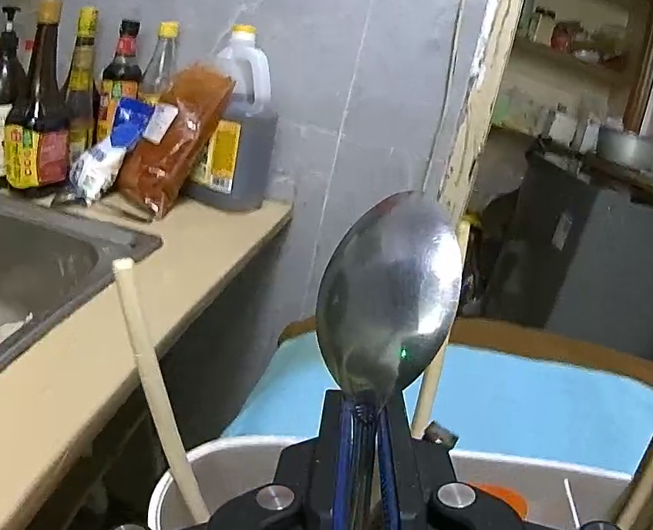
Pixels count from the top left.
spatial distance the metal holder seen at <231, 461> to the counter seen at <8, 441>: 20.8 cm
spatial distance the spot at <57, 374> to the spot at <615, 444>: 43.5 cm
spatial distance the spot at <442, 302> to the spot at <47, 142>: 60.7 cm
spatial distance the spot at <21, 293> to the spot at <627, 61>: 219.5 cm
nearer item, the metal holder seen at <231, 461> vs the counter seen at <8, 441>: The metal holder
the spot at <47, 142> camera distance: 53.8 cm
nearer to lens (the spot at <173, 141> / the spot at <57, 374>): The spot at <57, 374>
